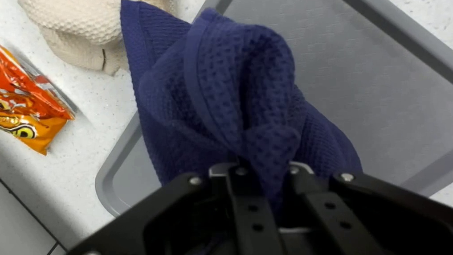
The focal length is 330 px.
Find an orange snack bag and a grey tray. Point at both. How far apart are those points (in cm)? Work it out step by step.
Orange snack bag: pixel (23, 106), depth ≈ 39.5 cm
Grey tray: pixel (384, 77), depth ≈ 31.2 cm
Gap in the image plane ≈ 38.9 cm
Depth gap = 39.5 - 31.2 = 8.3 cm
Total distance = √(gap in the image plane² + depth gap²) = √(38.9² + 8.3²) = 39.8 cm
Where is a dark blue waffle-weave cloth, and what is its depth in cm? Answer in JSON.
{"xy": [223, 106], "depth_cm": 13.4}
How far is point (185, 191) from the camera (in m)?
0.112
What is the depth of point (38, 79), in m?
0.391
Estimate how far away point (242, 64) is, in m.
0.138
